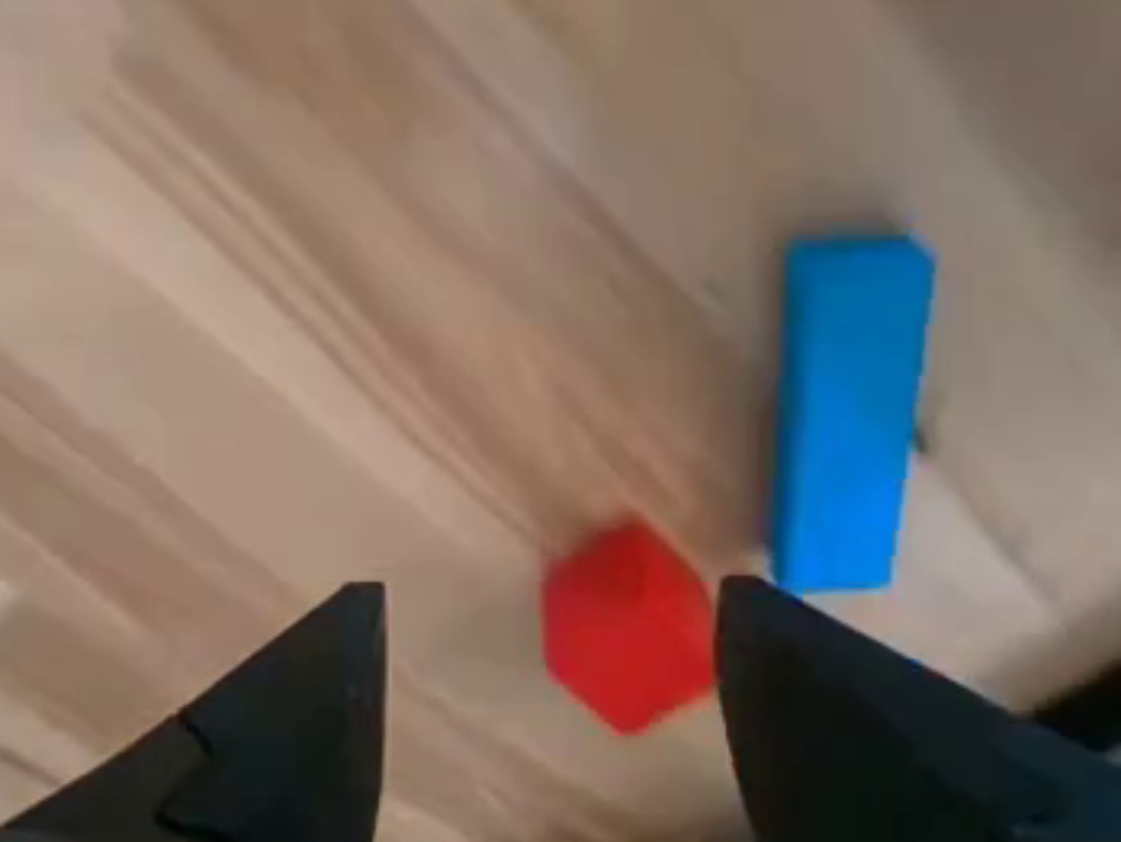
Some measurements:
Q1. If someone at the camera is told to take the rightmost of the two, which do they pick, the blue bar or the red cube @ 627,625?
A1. The blue bar

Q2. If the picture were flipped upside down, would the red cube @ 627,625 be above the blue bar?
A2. Yes

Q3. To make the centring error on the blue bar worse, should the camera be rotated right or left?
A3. Left

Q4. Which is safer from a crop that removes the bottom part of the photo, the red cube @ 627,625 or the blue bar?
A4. The blue bar

